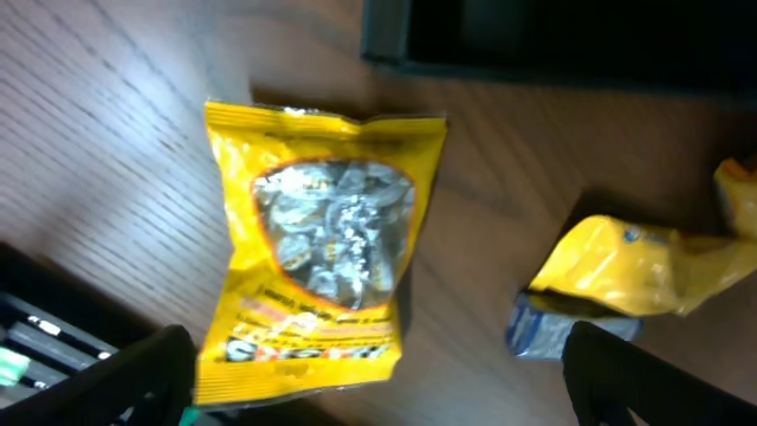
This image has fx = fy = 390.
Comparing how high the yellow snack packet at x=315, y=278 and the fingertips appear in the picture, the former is higher.
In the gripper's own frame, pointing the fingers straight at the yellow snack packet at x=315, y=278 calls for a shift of 3.0 cm to the left and 3.7 cm down.
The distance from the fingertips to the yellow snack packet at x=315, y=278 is 9.8 cm.
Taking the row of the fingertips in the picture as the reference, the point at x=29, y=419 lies below it.
